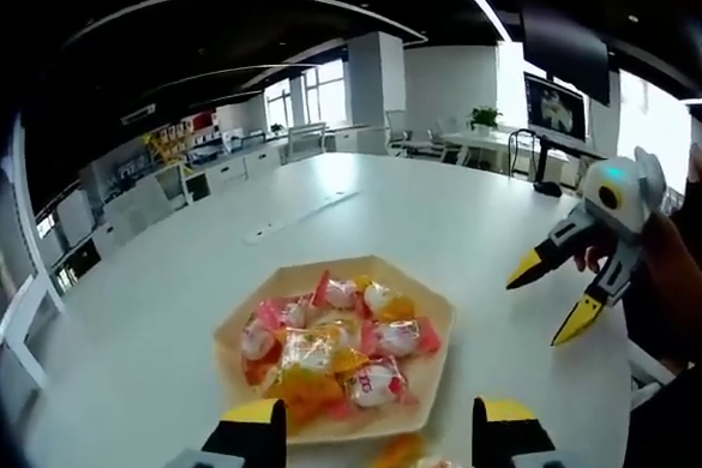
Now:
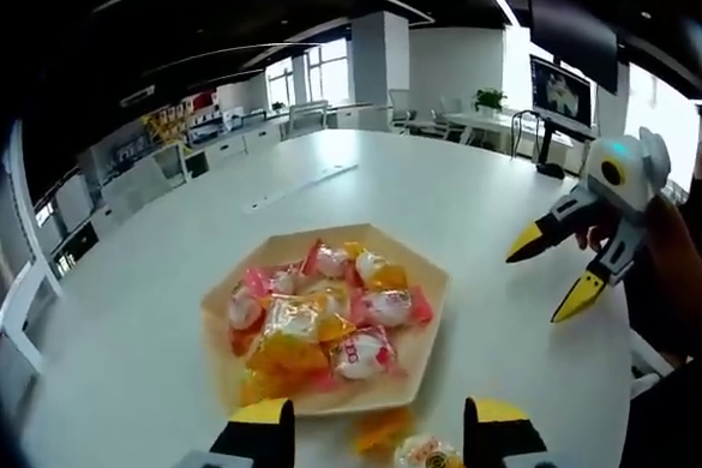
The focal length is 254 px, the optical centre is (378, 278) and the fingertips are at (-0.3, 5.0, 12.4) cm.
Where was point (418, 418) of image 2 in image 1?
[429, 441]
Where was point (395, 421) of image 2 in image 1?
[408, 445]
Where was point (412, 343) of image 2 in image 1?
[421, 371]
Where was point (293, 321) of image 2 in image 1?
[310, 355]
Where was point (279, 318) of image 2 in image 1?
[295, 352]
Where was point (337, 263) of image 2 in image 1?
[346, 295]
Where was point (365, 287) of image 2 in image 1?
[374, 318]
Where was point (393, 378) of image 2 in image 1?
[404, 406]
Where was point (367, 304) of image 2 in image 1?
[378, 336]
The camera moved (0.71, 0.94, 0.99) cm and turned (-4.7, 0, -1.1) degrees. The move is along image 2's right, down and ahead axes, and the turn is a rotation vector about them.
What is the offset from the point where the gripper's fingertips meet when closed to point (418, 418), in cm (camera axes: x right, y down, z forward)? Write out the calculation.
Same point in image 1: (429, 441)
Lens distortion: too large to triangulate
Depth by eye ≈ 15.0 cm
Right of the camera ≈ 2.7 cm
Down from the camera ≈ 9.4 cm
From the fingertips = (right, down, depth) - fingertips = (2.7, 9.4, 15.0) - (-0.3, 5.0, 12.4) = (3.0, 4.4, 2.6) cm
Between the fingers? no
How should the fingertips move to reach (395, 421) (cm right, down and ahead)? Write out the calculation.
Same point in image 1: (408, 445)
Lens distortion: too large to triangulate
Depth by eye ≈ 13.6 cm
Right of the camera ≈ 1.0 cm
Down from the camera ≈ 8.7 cm
From the fingertips = (right, down, depth) - fingertips = (1.0, 8.7, 13.6) - (-0.3, 5.0, 12.4) = (1.3, 3.7, 1.2) cm
Between the fingers? no
